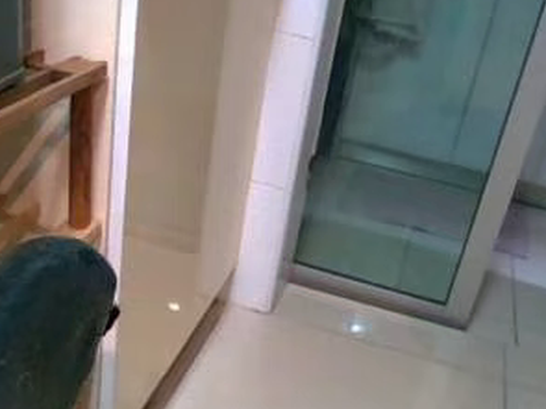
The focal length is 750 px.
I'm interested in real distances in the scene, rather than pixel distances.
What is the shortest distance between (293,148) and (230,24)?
0.321 metres

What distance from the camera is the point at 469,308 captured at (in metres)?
1.434

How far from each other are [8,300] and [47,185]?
2.436 feet

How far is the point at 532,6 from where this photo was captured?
1.236m

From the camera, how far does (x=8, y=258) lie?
0.275ft

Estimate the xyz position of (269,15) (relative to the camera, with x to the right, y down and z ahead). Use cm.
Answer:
(-0.5, -28.7, 114.1)

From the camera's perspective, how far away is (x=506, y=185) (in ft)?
4.410

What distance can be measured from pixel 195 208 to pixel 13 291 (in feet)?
3.140

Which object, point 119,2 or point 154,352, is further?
point 154,352

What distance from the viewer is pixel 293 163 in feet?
4.141

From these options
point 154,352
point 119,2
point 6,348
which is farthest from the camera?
point 154,352

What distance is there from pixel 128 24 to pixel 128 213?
208 mm

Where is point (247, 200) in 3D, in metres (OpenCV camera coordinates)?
(-0.044, -0.007, 1.296)

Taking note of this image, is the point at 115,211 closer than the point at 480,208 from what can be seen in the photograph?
Yes

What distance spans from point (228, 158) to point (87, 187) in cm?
35.9

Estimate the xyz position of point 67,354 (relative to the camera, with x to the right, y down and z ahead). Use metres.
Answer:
(-0.024, 0.018, 0.089)

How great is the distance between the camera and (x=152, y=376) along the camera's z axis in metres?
1.043

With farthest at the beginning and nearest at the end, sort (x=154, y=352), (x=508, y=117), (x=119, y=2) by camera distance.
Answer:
1. (x=508, y=117)
2. (x=154, y=352)
3. (x=119, y=2)

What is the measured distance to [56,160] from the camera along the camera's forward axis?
77.6cm

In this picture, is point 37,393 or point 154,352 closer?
point 37,393

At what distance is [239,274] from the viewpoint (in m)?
1.360

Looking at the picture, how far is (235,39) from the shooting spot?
1.016m

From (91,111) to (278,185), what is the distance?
1.874 ft
